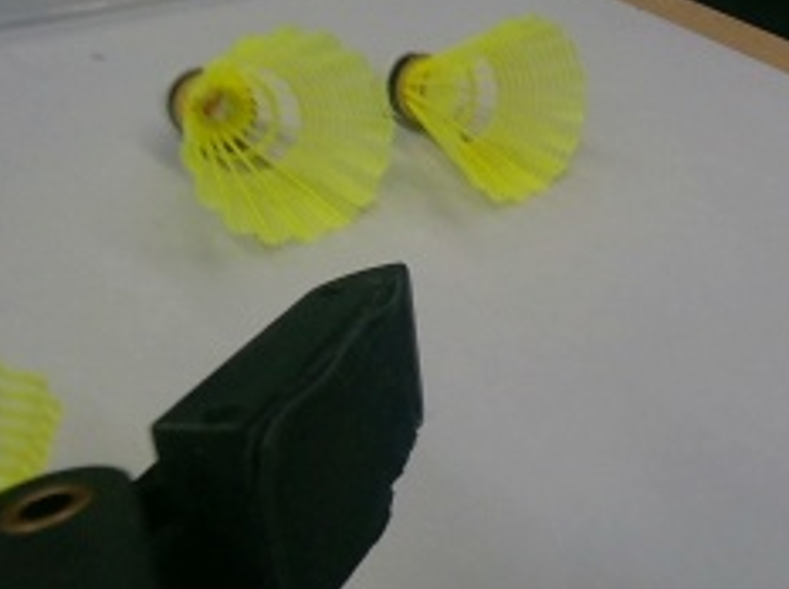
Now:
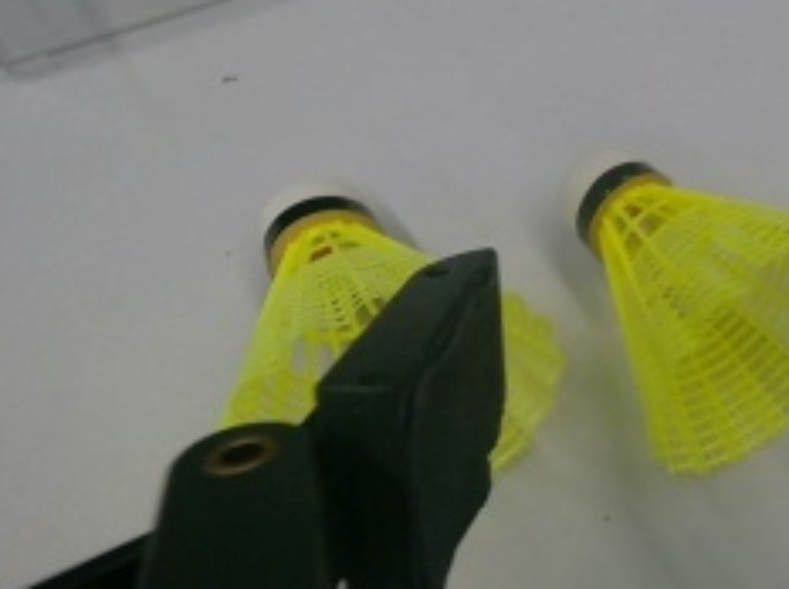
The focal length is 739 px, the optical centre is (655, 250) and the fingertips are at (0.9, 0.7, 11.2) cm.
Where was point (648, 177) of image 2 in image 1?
[428, 61]
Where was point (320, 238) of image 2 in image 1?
[206, 92]
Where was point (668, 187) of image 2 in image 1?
[432, 57]
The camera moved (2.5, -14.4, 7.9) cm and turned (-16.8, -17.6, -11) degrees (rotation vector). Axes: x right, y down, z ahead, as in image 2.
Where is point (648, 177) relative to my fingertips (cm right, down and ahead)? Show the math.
Match in image 1: (428, 61)
Lens distortion: small
With the camera's turn undone = (428, 61) rotated by (16.8, 17.6, 11) degrees = (714, -206)
Parallax in y = -206 − 177 = -383 px
Pixels from centre = -206 − 250 = -456 px
Depth = (focal length × move down − pixels from centre × move ahead) ÷ parallax = (739 × (-14.4) − (-456) × 7.9) ÷ (-383) = (-10641.6 − (-3602.4)) ÷ (-383) = -7039.2 ÷ (-383) = 18.4 cm
Right of the camera = (x − centre x) × depth ÷ focal length = (648 − 655) × 18.4 ÷ 739 = -0.2 cm
Down from the camera = (y − centre y) × depth ÷ focal length = (177 − 250) × 18.4 ÷ 739 = -1.8 cm
From the fingertips = (right, down, depth) − fingertips = (-0.2, -1.8, 18.4) − (0.9, 0.7, 11.2) = (-1.1, -2.5, 7.2) cm
If I closed now, would that point be between the fingertips? no
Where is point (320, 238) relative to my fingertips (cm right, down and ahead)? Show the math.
Match in image 1: (206, 92)
Lens distortion: small
With the camera's turn undone = (206, 92) rotated by (16.8, 17.6, 11) degrees = (498, -185)
Parallax in y = -185 − 238 = -423 px
Pixels from centre = -185 − 250 = -435 px
Depth = (focal length × move down − pixels from centre × move ahead) ÷ parallax = (739 × (-14.4) − (-435) × 7.9) ÷ (-423) = (-10641.6 − (-3436.5)) ÷ (-423) = -7205.1 ÷ (-423) = 17.0 cm
Right of the camera = (x − centre x) × depth ÷ focal length = (320 − 655) × 17.0 ÷ 739 = -7.7 cm
Down from the camera = (y − centre y) × depth ÷ focal length = (238 − 250) × 17.0 ÷ 739 = -0.3 cm
From the fingertips = (right, down, depth) − fingertips = (-7.7, -0.3, 17.0) − (0.9, 0.7, 11.2) = (-8.6, -1.0, 5.8) cm
If I closed now, would that point be between the fingertips? no
